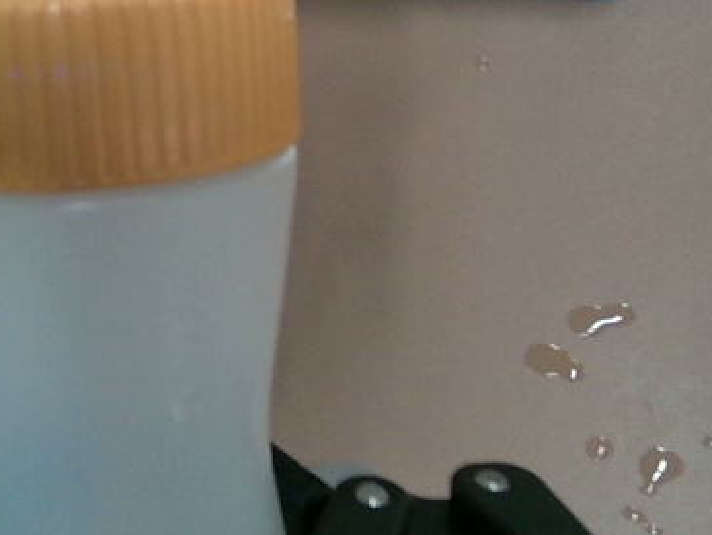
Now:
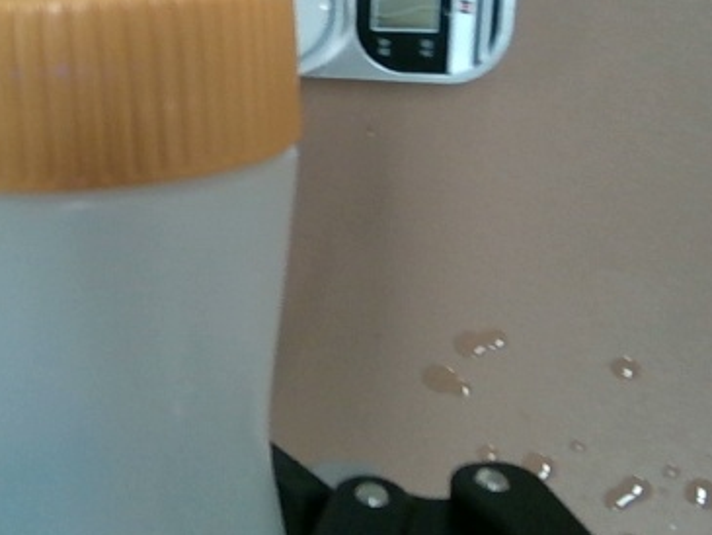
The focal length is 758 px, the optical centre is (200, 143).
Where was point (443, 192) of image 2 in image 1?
[570, 138]
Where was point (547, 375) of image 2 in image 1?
[681, 359]
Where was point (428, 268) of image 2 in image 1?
[542, 229]
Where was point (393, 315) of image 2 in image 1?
[494, 284]
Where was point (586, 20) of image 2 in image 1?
out of view
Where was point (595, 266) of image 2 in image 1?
out of view
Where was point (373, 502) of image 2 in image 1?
on the gripper
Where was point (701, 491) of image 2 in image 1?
out of view
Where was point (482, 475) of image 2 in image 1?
on the gripper
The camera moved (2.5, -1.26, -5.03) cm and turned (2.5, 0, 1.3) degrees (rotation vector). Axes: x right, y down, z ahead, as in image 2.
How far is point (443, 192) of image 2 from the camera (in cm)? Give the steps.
Match in image 1: (570, 138)
Lens distortion: small
With the camera's turn undone = (570, 138) rotated by (-2.5, 0, -1.3) degrees = (570, 163)
Shift in x = 570 - 443 = 127 px
Pixels from centre = 570 - 200 = 370 px
Depth = (focal length · move right - pixels from centre · move ahead) / shift = (758 · 2.5 - 370 · (-5.03)) / 127 = (1895 - (-1861.1)) / 127 = 3756.1 / 127 = 29.6 cm
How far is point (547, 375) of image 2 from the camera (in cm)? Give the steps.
Match in image 1: (681, 359)
Lens distortion: small
With the camera's turn undone = (681, 359) rotated by (-2.5, 0, -1.3) degrees = (693, 384)
Shift in x = 693 - 547 = 146 px
Pixels from centre = 693 - 200 = 493 px
Depth = (focal length · move right - pixels from centre · move ahead) / shift = (758 · 2.5 - 493 · (-5.03)) / 146 = (1895 - (-2479.79)) / 146 = 4374.79 / 146 = 30.0 cm
